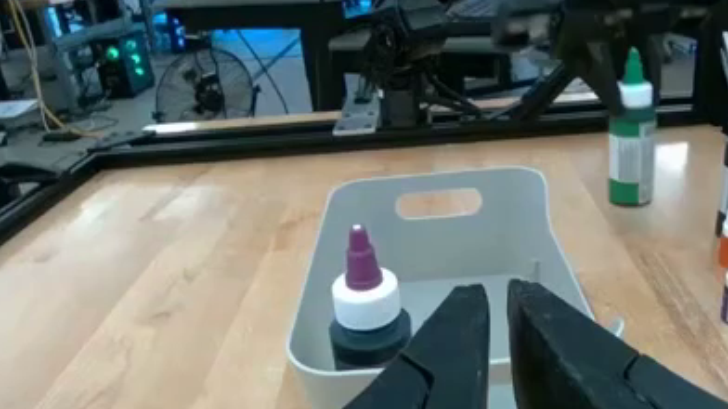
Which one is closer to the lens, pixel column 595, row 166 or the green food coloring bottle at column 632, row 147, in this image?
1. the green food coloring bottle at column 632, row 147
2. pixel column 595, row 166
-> 1
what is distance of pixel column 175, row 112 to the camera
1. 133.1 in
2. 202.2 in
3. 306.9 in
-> 1
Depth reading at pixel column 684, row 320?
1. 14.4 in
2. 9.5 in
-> 1
